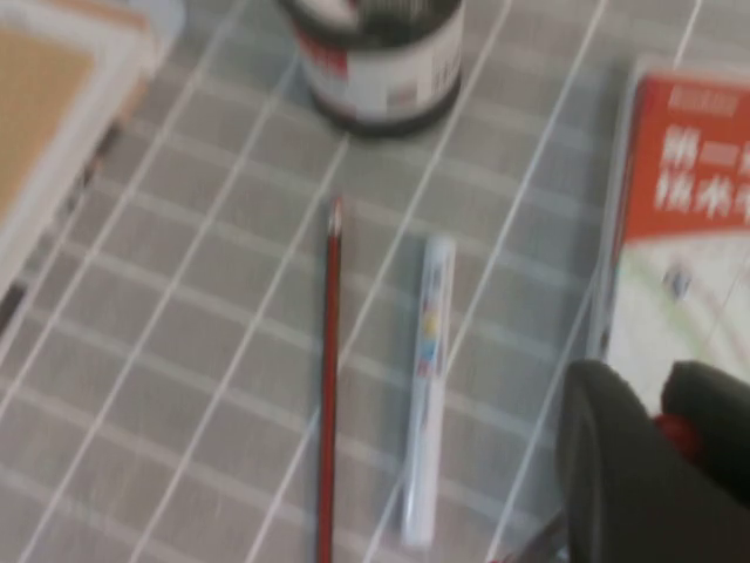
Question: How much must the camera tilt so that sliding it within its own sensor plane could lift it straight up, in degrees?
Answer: about 71°

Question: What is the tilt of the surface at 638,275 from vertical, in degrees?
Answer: about 90°

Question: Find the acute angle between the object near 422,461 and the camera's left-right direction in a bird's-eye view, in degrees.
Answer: about 84°

